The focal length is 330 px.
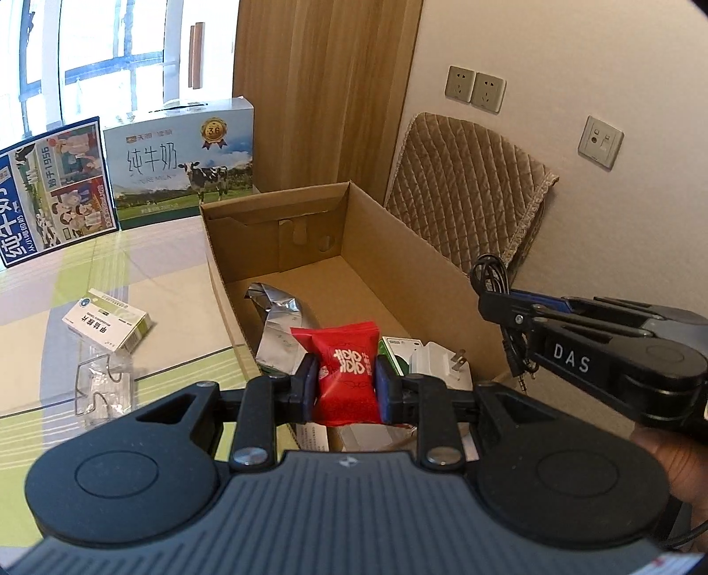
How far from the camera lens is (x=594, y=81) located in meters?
0.419

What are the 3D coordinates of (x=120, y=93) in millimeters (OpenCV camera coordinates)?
(-2001, -1656, 2033)

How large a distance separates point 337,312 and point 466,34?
29.21 inches

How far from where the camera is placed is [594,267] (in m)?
0.555

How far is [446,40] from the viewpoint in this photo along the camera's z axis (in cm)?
66.2

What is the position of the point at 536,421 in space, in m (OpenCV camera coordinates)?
(0.052, 0.039, 0.073)

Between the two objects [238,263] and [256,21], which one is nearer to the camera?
[238,263]

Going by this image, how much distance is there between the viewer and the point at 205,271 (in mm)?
464

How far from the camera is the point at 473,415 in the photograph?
0.091 metres

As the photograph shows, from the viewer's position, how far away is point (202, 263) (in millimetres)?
479

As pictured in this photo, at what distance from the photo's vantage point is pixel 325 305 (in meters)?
0.445

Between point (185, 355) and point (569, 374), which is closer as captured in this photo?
point (569, 374)

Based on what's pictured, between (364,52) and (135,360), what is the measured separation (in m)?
0.812

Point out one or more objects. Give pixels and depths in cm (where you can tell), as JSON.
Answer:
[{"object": "open cardboard box", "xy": [398, 266], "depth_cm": 40.1}, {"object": "white plug", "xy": [436, 363], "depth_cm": 30.8}, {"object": "table", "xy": [44, 389]}, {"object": "medicine box", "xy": [106, 325], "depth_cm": 32.5}, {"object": "red snack packet", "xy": [348, 376], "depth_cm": 13.1}, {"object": "silver foil bag", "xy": [277, 327], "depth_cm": 27.1}]

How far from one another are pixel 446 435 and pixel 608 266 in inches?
27.38

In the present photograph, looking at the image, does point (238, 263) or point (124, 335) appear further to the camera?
point (238, 263)

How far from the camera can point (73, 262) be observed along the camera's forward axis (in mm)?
430

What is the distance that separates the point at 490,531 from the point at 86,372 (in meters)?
0.424
